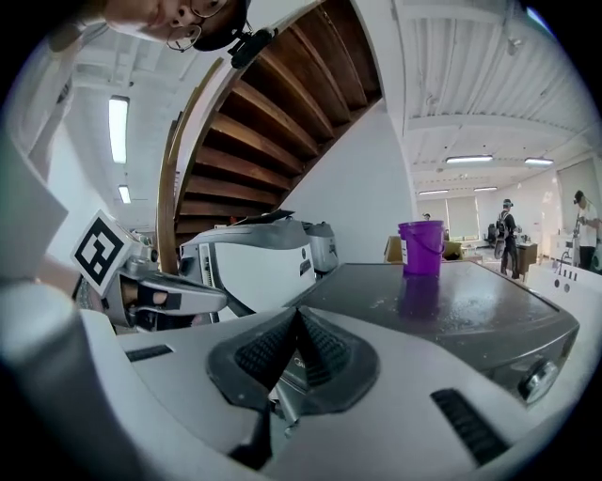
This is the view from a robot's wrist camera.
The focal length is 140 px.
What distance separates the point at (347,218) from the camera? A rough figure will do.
152 cm from the camera.
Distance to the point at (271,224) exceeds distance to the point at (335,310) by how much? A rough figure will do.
I'd say 32 cm.
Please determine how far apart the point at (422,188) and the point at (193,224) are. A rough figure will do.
About 623 cm, straight-line.
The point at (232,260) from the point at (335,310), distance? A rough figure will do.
The distance is about 40 cm.
